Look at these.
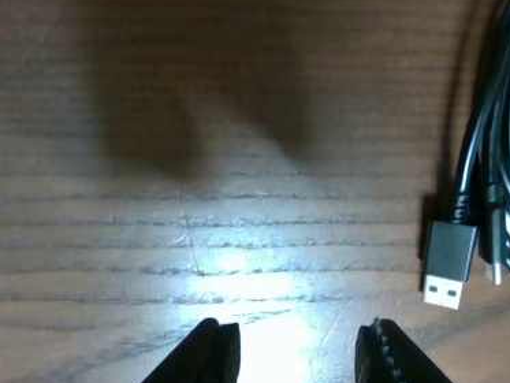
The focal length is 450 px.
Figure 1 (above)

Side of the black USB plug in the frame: right.
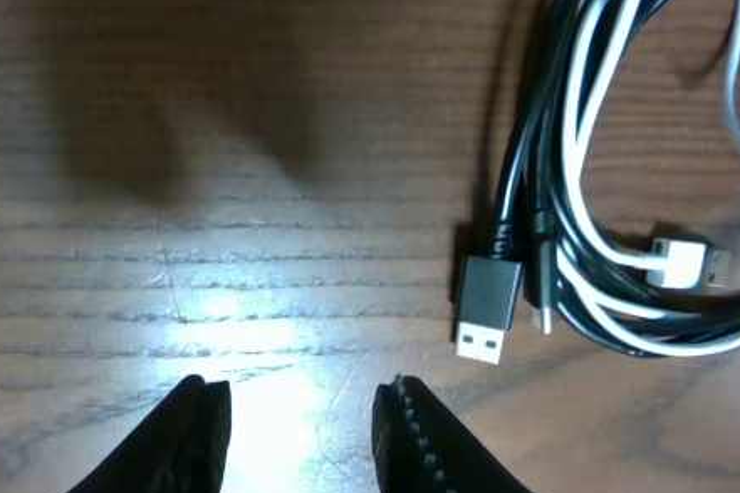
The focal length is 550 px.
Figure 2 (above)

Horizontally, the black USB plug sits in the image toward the right.
